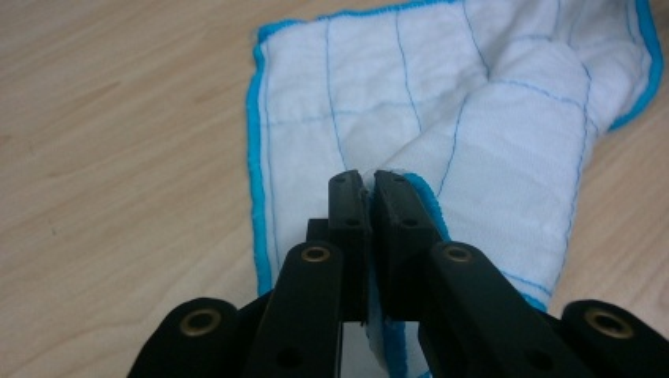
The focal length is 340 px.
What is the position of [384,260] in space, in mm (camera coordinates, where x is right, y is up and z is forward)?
(12, -17, 83)

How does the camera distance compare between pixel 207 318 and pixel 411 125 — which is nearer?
pixel 207 318

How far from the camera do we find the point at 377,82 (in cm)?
20.0

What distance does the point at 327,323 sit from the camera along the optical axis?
54 mm

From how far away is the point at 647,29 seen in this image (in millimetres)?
196

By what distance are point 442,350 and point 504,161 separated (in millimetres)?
118

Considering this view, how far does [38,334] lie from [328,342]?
0.167m

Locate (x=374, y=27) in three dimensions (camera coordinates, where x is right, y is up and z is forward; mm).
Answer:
(26, 105, 222)

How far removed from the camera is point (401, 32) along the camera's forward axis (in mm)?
218

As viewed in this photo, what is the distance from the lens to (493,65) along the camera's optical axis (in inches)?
7.64

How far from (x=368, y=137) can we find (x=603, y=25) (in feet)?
0.521

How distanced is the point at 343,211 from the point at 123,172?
0.159 metres

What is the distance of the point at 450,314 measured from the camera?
61mm

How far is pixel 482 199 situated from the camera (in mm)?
148

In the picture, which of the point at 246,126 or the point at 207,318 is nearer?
the point at 207,318

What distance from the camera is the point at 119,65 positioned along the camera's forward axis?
24.0cm

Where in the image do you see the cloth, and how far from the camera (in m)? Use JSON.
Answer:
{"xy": [441, 111], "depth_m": 0.182}

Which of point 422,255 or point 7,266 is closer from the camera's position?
point 422,255
